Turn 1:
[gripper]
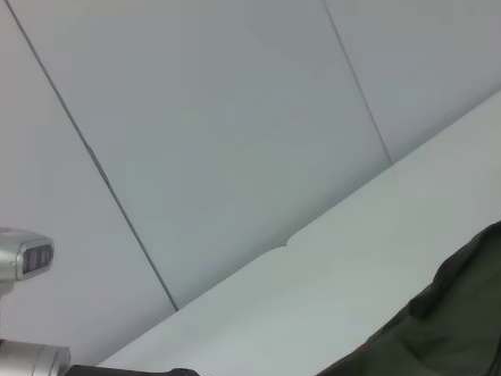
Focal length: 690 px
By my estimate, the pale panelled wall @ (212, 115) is eighty-nine centimetres from the camera.
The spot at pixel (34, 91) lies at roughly seventy-nine centimetres from the camera.
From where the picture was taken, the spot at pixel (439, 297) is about fifty-seven centimetres away.
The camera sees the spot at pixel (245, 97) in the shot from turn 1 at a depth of ninety-one centimetres.
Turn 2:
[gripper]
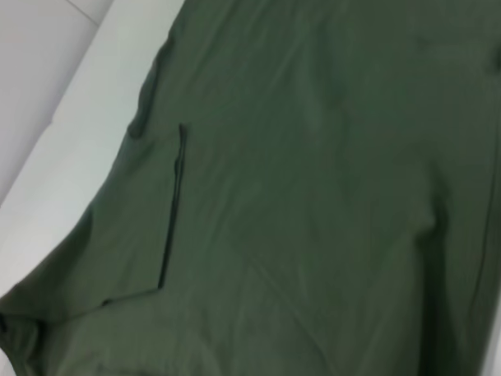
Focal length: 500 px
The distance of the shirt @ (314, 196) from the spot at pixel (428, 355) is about thirteen centimetres.
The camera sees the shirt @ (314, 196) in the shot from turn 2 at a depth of thirty-three centimetres.
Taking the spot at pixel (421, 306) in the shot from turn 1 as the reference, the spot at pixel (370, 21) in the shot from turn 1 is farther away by forty-four centimetres.
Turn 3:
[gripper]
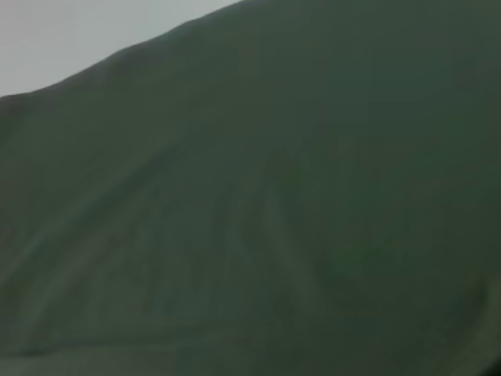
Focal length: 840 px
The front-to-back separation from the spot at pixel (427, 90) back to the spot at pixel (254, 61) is eleven centimetres.
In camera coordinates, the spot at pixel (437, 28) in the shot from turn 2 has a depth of thirty-three centimetres.
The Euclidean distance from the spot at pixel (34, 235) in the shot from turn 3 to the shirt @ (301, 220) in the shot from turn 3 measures nineteen centimetres.
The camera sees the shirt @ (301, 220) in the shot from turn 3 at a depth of thirty-eight centimetres.
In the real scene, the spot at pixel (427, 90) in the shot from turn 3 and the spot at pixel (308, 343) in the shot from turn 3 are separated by fourteen centimetres, point to point.
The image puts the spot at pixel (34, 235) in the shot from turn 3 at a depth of fifty centimetres.
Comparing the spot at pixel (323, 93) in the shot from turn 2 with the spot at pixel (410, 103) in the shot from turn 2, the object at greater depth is the spot at pixel (323, 93) in the shot from turn 2.
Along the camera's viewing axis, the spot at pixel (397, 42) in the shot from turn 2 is thirty-five centimetres out.
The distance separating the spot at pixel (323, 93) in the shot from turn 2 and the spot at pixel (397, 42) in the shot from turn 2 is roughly six centimetres.
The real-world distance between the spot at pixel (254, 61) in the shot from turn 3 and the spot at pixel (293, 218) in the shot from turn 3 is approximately fifteen centimetres.
